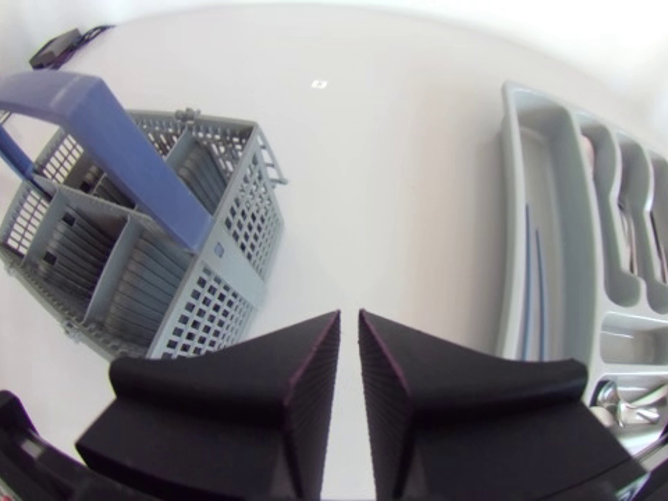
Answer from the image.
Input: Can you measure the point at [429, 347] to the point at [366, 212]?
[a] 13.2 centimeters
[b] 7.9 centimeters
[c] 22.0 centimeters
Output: [c]
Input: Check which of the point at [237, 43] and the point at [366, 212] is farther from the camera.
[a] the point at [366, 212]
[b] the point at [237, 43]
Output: [b]
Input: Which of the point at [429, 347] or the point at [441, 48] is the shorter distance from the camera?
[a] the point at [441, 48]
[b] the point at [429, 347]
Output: [b]
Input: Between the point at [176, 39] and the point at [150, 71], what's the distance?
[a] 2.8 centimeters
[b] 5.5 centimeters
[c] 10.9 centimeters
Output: [c]
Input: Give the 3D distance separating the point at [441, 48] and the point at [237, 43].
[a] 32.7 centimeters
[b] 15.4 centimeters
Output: [a]
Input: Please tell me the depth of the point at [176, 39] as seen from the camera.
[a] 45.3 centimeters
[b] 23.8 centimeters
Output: [a]
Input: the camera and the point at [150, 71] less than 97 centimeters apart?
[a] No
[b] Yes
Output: [b]
